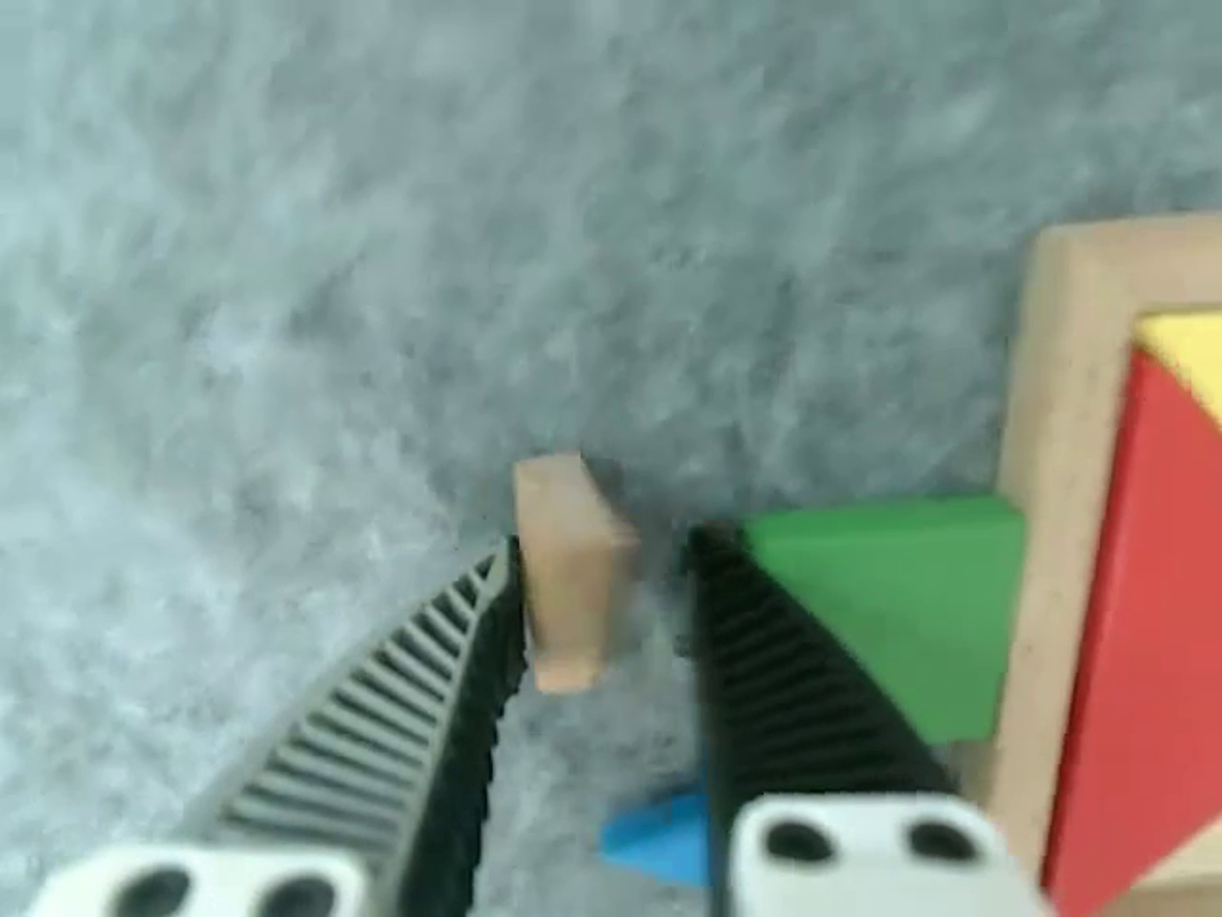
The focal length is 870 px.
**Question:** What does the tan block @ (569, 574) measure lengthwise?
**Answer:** ~1.1 in

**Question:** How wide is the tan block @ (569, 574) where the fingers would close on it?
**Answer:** ~0.5 in

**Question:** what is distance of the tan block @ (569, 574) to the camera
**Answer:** ~3.9 in

